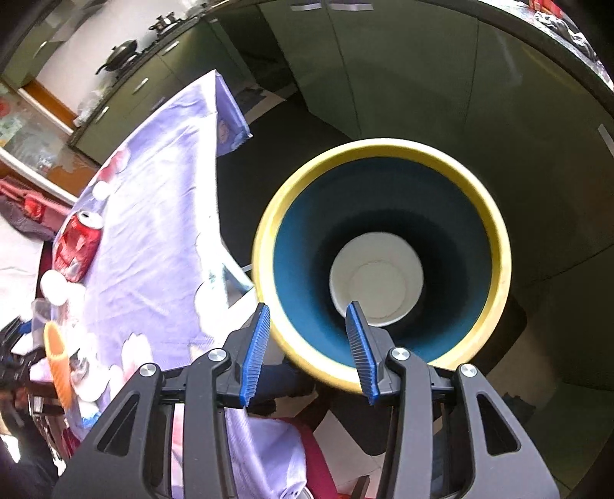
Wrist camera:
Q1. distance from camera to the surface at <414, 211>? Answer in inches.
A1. ~10.6 inches

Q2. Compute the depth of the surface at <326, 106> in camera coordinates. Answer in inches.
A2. ~35.8 inches

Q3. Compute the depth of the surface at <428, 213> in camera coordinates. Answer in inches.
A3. ~10.0 inches

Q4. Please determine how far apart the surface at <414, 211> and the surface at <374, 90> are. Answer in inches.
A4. ~20.4 inches

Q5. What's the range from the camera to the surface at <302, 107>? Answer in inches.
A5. ~46.3 inches

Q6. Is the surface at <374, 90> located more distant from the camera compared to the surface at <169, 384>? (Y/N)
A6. Y

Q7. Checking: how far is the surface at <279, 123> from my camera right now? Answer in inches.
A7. ~48.4 inches

